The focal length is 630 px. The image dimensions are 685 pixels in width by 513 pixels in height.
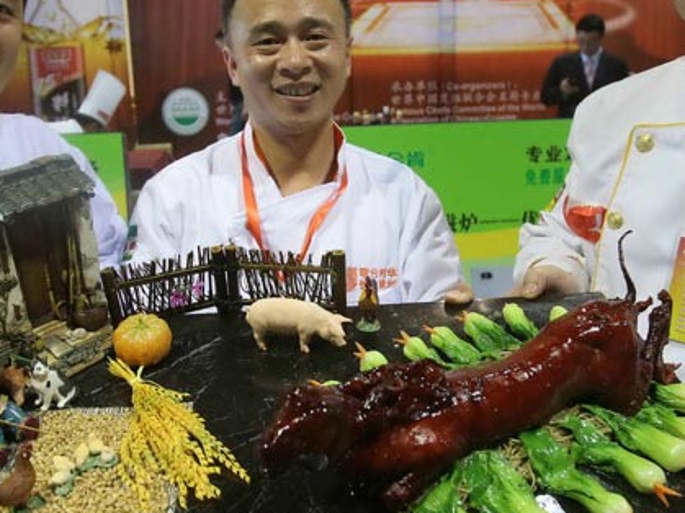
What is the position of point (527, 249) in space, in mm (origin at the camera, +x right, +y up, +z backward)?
(677, 35, -2381)

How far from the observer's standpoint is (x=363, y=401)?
137 cm

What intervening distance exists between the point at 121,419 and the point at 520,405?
3.14 feet

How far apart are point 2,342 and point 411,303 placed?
4.21 ft

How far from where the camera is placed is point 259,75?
220 centimetres

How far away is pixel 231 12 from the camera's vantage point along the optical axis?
2289 mm

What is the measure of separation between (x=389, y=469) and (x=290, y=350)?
0.64 meters

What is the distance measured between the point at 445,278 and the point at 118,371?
133cm

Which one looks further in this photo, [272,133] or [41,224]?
[272,133]

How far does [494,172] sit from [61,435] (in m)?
2.85

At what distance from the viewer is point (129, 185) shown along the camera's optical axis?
351 cm

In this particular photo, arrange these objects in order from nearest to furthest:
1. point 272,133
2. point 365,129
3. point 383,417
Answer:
point 383,417 → point 272,133 → point 365,129

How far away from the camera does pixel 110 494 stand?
133cm

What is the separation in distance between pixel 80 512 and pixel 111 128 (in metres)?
5.32

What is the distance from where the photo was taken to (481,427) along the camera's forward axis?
4.69 ft

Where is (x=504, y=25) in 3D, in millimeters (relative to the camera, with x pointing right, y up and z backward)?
(1602, 2331, -6265)

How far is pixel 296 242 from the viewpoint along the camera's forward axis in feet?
7.75

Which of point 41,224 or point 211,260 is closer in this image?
point 41,224

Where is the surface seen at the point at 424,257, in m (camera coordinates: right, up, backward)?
(0.31, 0.00, -2.48)

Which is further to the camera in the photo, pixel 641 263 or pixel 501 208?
pixel 501 208

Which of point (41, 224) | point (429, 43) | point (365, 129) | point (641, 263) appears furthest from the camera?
point (429, 43)

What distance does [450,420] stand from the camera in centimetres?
139

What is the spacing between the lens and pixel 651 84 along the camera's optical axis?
219 centimetres
